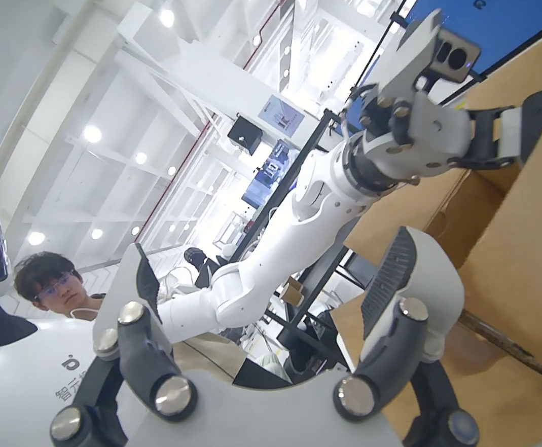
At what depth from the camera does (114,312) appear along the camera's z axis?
0.084m

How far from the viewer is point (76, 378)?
0.295 meters

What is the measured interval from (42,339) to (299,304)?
82.1cm

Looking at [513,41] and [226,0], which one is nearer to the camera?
[513,41]

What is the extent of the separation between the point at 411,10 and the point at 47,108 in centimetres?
426.2

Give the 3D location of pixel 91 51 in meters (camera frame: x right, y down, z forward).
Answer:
(-2.322, -2.199, 2.992)

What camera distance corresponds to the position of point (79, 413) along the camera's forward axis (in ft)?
0.199

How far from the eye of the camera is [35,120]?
3.055 meters

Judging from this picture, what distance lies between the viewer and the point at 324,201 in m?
0.308

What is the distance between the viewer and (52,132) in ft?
10.063

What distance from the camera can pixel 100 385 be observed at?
69 millimetres

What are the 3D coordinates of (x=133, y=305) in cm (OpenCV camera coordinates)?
(-4.5, 2.7, 8.0)

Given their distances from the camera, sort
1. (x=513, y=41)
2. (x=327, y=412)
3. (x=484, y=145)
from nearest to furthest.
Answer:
(x=327, y=412)
(x=484, y=145)
(x=513, y=41)

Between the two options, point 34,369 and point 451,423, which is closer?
point 451,423

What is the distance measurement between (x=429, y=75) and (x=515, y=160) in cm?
10.7

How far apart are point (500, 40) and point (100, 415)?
2.797 m

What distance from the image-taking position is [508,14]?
56.86 inches

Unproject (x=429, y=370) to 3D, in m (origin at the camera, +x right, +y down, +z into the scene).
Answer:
(0.050, 0.047, 0.075)

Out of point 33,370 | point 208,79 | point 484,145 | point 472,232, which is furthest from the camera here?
point 208,79

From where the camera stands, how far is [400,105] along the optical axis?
0.152m

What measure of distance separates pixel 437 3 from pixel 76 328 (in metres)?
2.789

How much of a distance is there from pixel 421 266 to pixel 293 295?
3.313 feet

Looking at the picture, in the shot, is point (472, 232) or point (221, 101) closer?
point (472, 232)
